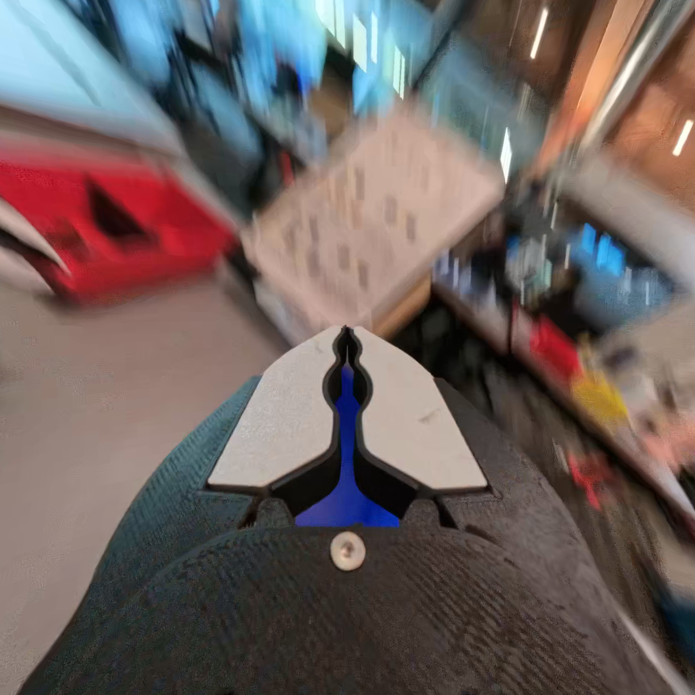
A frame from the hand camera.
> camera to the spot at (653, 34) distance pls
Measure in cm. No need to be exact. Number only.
220
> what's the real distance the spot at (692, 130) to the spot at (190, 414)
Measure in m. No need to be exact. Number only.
5.97
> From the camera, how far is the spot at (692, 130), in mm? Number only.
3492
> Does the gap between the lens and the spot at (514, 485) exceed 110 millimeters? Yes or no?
no
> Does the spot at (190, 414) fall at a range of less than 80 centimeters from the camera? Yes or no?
yes
